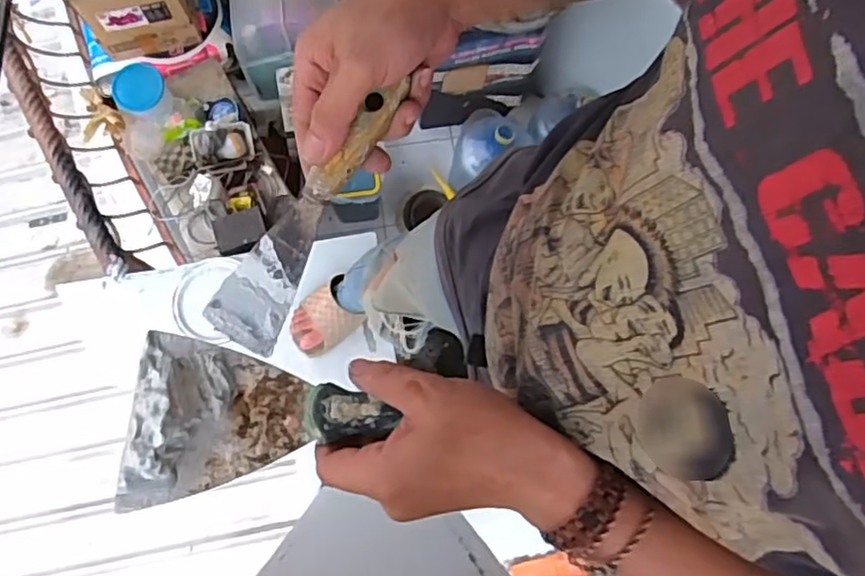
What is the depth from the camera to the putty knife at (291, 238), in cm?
35.5
